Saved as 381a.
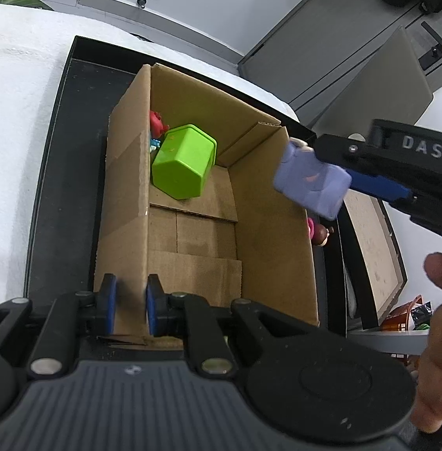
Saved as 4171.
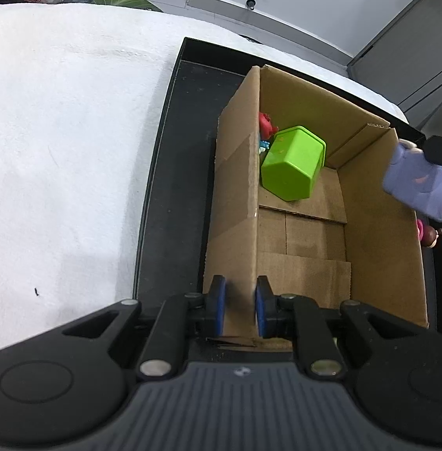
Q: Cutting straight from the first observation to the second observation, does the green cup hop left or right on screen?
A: right
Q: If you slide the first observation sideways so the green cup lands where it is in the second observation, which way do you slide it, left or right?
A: right
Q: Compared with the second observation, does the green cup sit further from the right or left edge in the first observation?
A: right
